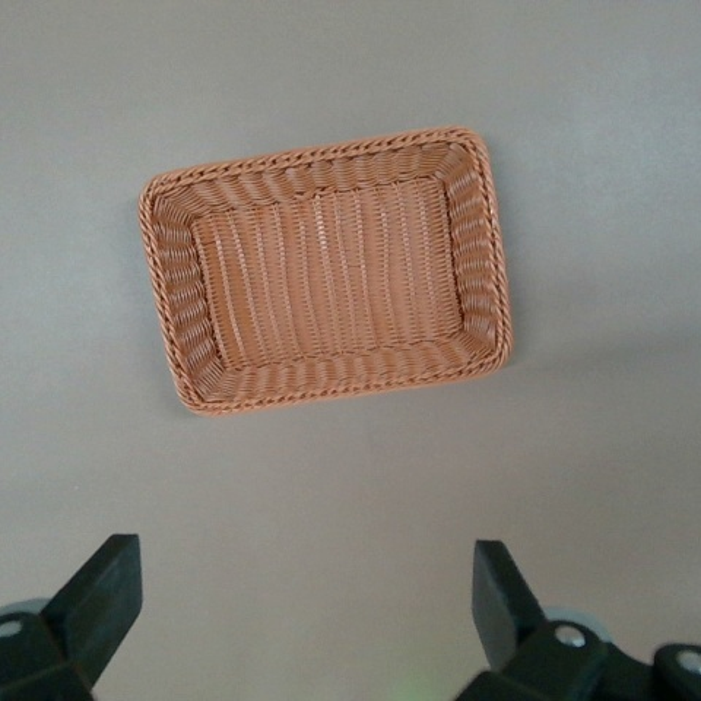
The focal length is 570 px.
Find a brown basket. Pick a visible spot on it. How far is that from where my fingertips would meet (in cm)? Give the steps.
Where the fingertips would meet: pixel (307, 570), depth ≈ 16.4 cm
Brown basket: pixel (324, 270), depth ≈ 61.4 cm
Forward = object depth - fingertip depth = 61.4 - 16.4 = 45.0 cm
Right of the fingertips ≈ -1.0 cm
Down from the fingertips ≈ -15.5 cm
Straight-line distance = sqrt(forward^2 + right^2 + down^2) = sqrt(45.0^2 + (-1.0)^2 + (-15.5)^2) = 47.6 cm
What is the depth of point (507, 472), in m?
0.650
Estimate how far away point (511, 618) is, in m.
0.115
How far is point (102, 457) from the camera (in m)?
0.654
